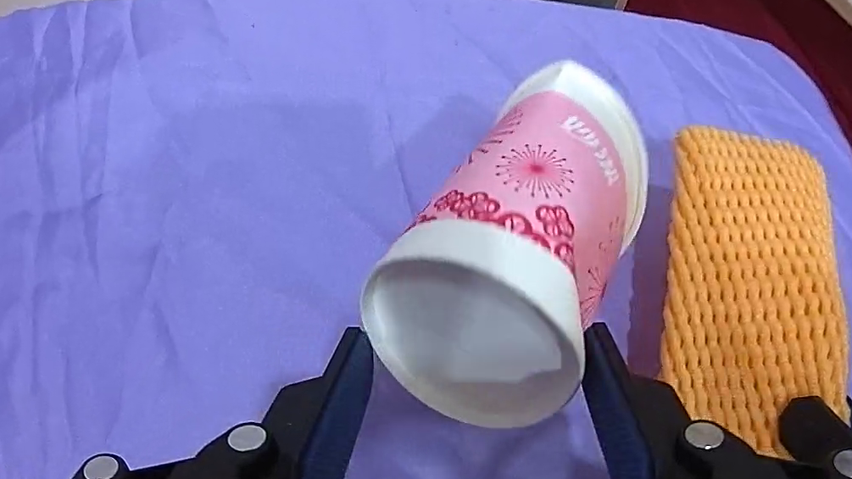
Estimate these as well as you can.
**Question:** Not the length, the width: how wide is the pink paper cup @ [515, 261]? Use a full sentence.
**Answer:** The width of the pink paper cup @ [515, 261] is 4.3 cm.

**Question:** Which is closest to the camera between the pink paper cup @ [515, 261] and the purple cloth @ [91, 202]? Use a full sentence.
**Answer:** Comparing how far the pink paper cup @ [515, 261] and the purple cloth @ [91, 202] are from the camera, the nearer is the pink paper cup.

